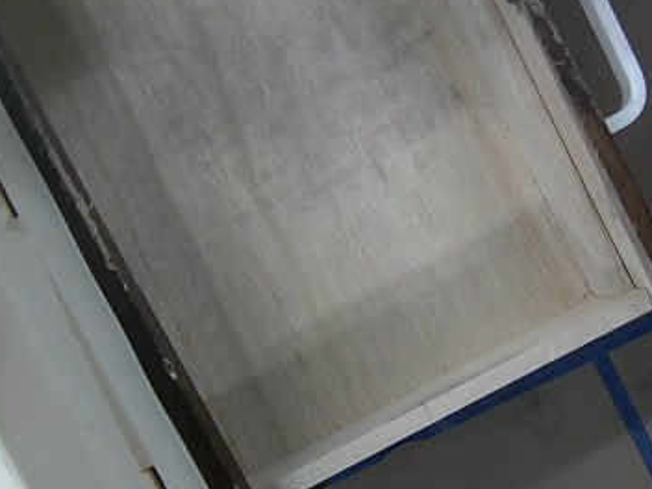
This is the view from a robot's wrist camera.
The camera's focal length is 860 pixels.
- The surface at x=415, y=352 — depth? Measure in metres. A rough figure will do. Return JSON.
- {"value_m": 0.41}
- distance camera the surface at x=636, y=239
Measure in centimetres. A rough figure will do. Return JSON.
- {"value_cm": 34}
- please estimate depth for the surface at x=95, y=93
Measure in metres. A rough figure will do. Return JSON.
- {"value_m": 0.42}
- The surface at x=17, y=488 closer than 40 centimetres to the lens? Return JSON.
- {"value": true}
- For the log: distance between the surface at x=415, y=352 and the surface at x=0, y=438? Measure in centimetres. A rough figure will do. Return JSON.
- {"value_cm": 21}
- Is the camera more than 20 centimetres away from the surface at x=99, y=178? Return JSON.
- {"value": true}
